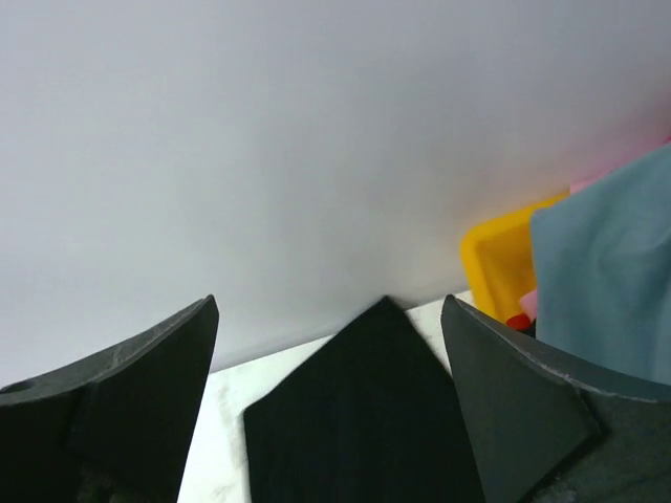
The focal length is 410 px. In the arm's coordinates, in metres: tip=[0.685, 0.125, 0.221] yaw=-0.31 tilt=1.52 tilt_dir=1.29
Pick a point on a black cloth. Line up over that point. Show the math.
Black cloth: at (362, 424)
Where the gripper would land: (472, 429)
Gap right in the image ≈ -0.087 m
Gap up in the image ≈ 0.015 m
Image right, in the arm's axes = (cos(yaw), sin(yaw)) = (cos(-0.31), sin(-0.31)) = (0.952, -0.305)
Image up, in the arm's axes = (-sin(yaw), cos(yaw)) = (0.305, 0.952)
Move = gap right × image right + gap up × image up = -0.087 × (0.952, -0.305) + 0.015 × (0.305, 0.952) = (-0.078, 0.041) m
Goal = tip + move = (0.685, 0.125) + (-0.078, 0.041) = (0.607, 0.166) m
Distance to move = √((-0.078)² + 0.041²) = 0.088 m
Already lined up (within 0.02 m)? 0.088 ≥ 0.02, so no
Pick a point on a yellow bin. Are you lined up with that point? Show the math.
Yellow bin: at (497, 261)
Where the gripper would land: (472, 429)
Gap right in the image ≈ 0.050 m
Gap up in the image ≈ 0.106 m
Image right, in the arm's axes = (cos(yaw), sin(yaw)) = (cos(-0.31), sin(-0.31)) = (0.952, -0.305)
Image up, in the arm's axes = (-sin(yaw), cos(yaw)) = (0.305, 0.952)
Move = gap right × image right + gap up × image up = 0.050 × (0.952, -0.305) + 0.106 × (0.305, 0.952) = (0.080, 0.086) m
Goal = tip + move = (0.685, 0.125) + (0.080, 0.086) = (0.765, 0.211) m
Distance to move = √(0.080² + 0.086²) = 0.117 m
Lined up (within 0.02 m)? 0.117 ≥ 0.02, so no
